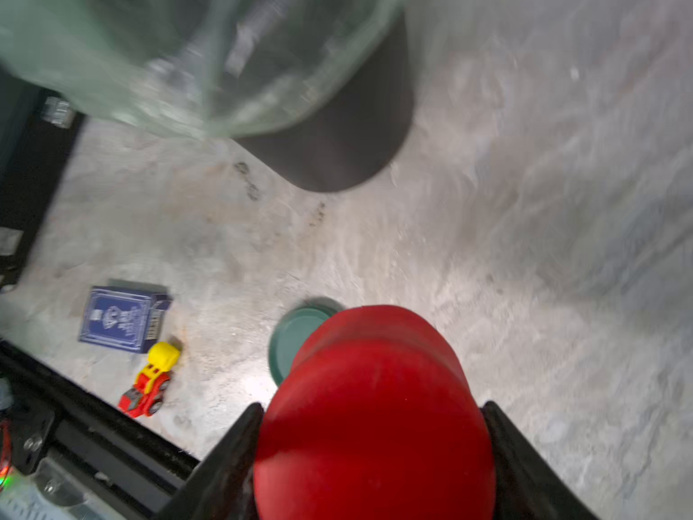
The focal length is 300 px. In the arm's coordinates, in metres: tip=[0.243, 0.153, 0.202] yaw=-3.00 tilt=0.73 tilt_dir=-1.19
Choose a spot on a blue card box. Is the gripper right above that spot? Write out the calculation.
Blue card box: pixel (124, 319)
Where the gripper would land: (370, 419)
Error right in the picture ≈ -0.316 m
Error up in the picture ≈ 0.029 m
Picture right, in the arm's axes = (cos(yaw), sin(yaw)) = (cos(-3.00), sin(-3.00)) = (-0.990, -0.141)
Picture up, in the arm's axes = (-sin(yaw), cos(yaw)) = (0.141, -0.990)
Move = error right × picture right + error up × picture up = -0.316 × (-0.990, -0.141) + 0.029 × (0.141, -0.990) = (0.317, 0.016) m
Goal = tip + move = (0.243, 0.153) + (0.317, 0.016) = (0.560, 0.169) m
Distance to move = √(0.317² + 0.016²) = 0.317 m
Lined up (within 0.02 m)? 0.317 ≥ 0.02, so no
